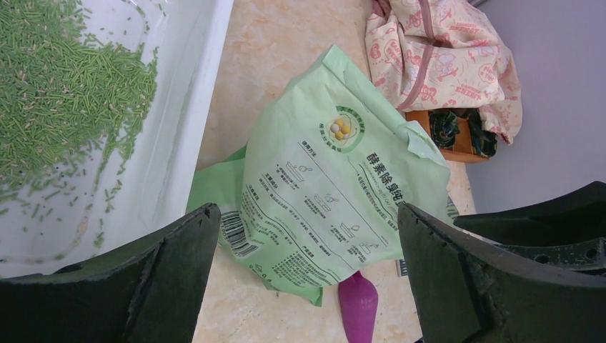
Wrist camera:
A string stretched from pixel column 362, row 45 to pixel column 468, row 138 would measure 333 mm.
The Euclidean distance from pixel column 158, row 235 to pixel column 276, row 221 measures 225 mm.
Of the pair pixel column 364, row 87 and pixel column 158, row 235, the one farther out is pixel column 364, row 87.
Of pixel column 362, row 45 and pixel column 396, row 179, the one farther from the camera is pixel column 362, row 45.
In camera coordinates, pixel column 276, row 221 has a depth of 324 mm.
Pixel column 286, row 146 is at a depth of 300 mm.
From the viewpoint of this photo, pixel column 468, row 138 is 721 mm away.
